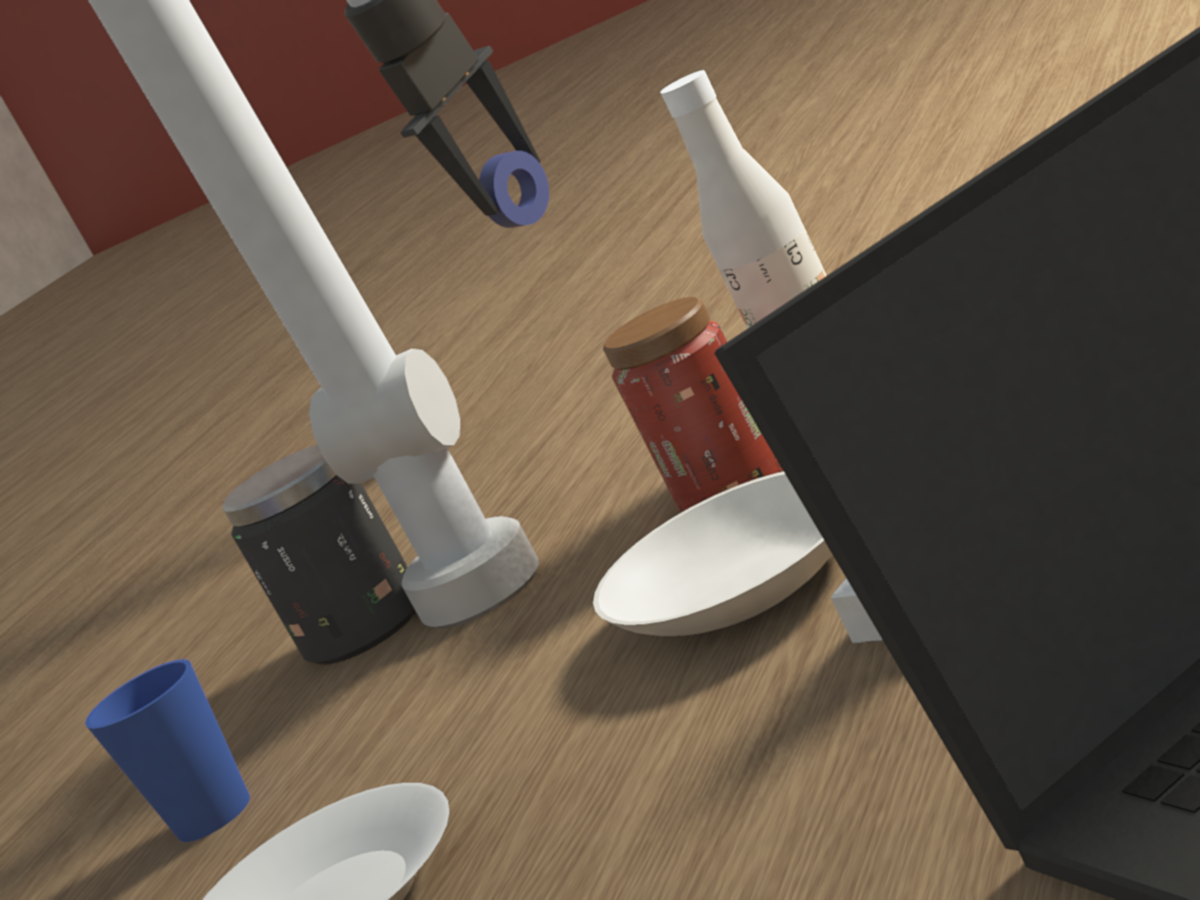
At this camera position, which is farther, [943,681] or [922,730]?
[922,730]

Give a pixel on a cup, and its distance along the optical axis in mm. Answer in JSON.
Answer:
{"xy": [172, 749], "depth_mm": 1070}

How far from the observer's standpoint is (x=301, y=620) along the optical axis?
1244 mm

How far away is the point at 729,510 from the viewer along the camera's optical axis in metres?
1.107

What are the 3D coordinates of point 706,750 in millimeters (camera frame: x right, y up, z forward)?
(49, -139, 899)

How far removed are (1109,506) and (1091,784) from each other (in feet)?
0.337

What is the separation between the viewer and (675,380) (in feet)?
3.730

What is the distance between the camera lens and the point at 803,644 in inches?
37.56

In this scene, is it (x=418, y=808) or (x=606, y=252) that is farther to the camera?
(x=606, y=252)

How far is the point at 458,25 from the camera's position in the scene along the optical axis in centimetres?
467.4

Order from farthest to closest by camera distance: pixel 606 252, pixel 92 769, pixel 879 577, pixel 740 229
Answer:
pixel 606 252, pixel 92 769, pixel 740 229, pixel 879 577

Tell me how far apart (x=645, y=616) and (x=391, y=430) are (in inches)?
8.69

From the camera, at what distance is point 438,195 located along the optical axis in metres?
3.110

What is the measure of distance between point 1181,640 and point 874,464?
0.146 m

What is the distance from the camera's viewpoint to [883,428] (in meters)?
0.686

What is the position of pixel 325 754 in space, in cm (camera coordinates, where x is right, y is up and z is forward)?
(-15.9, -17.6, 112.0)

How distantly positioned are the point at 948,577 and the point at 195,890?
1.689ft

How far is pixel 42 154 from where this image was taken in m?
5.242
